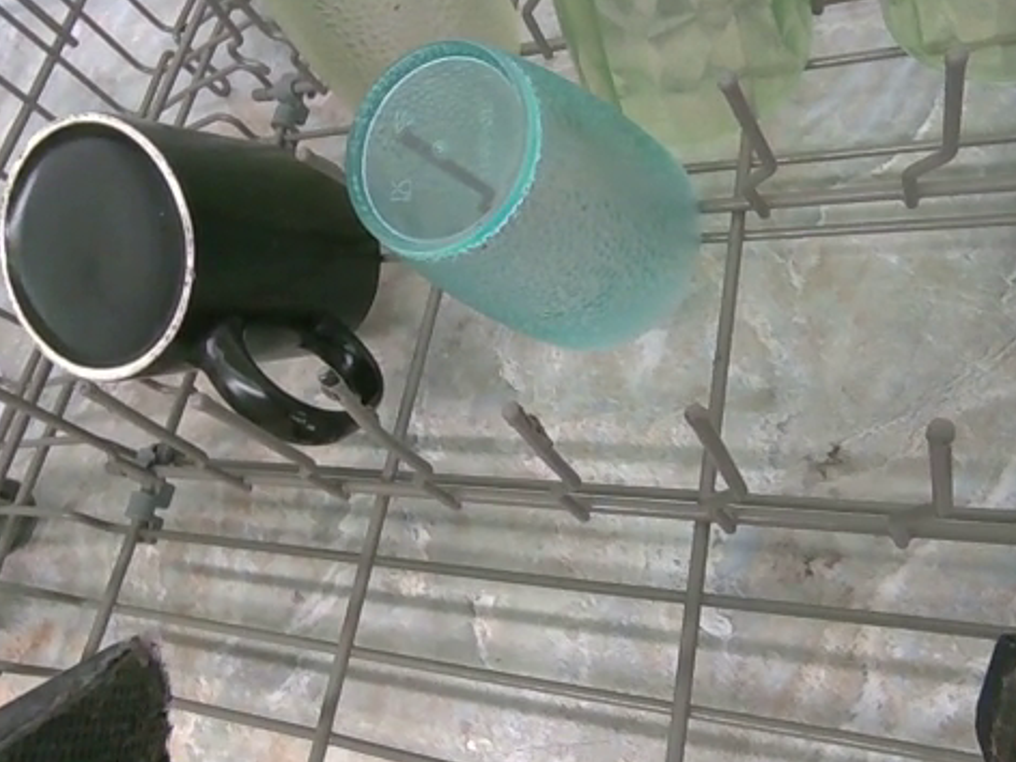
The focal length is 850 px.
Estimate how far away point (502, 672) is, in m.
0.252
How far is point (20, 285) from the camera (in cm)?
26.2
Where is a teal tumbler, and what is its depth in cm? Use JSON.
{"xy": [532, 203], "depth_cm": 19.6}
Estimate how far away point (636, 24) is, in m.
0.240
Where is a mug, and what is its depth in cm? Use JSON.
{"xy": [164, 248], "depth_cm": 24.4}
